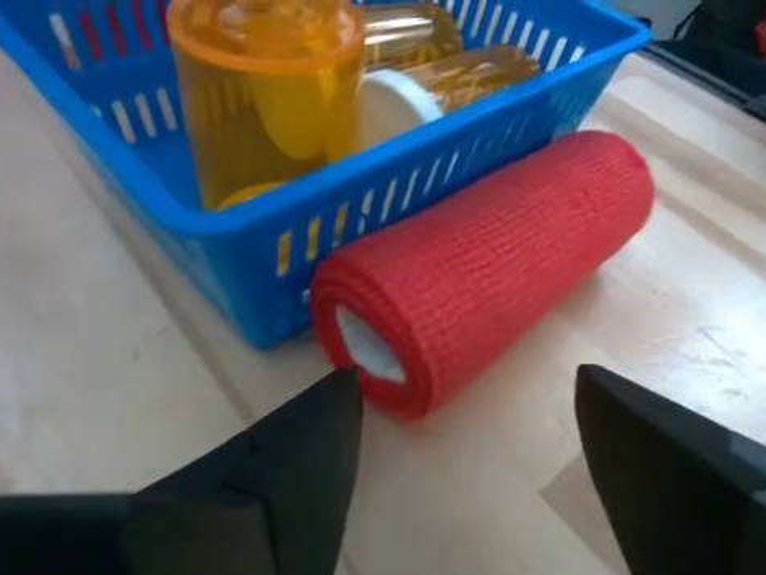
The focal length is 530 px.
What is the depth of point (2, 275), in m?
0.137
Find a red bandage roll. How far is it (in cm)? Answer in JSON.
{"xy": [430, 293], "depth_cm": 10.4}
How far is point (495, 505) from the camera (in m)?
0.119
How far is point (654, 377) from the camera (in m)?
0.150
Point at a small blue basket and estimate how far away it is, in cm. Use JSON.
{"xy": [88, 46], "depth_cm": 14.6}
